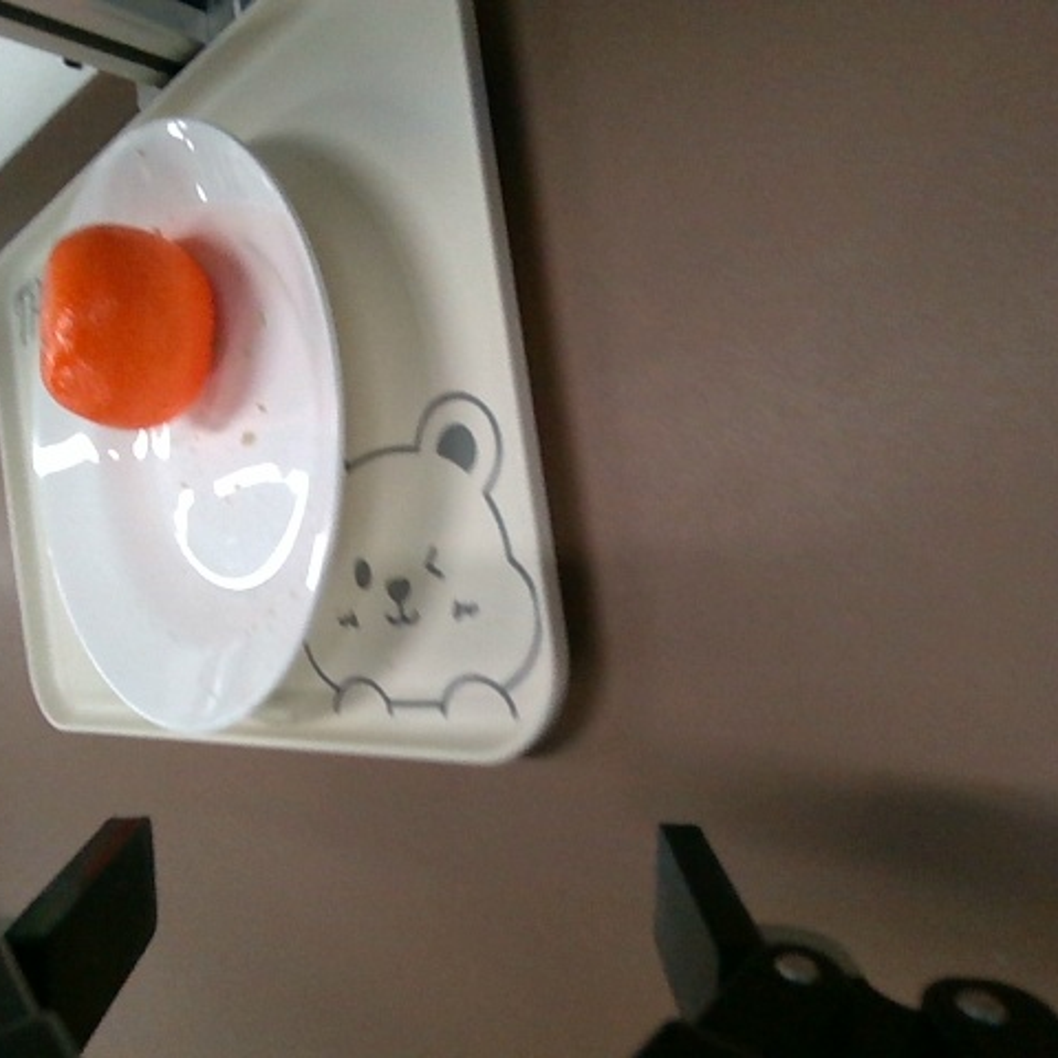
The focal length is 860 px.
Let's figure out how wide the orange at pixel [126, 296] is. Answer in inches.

2.3 in

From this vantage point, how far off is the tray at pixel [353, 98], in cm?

28.2 cm

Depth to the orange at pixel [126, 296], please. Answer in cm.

29.0 cm

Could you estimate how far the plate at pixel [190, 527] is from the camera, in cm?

36.5 cm

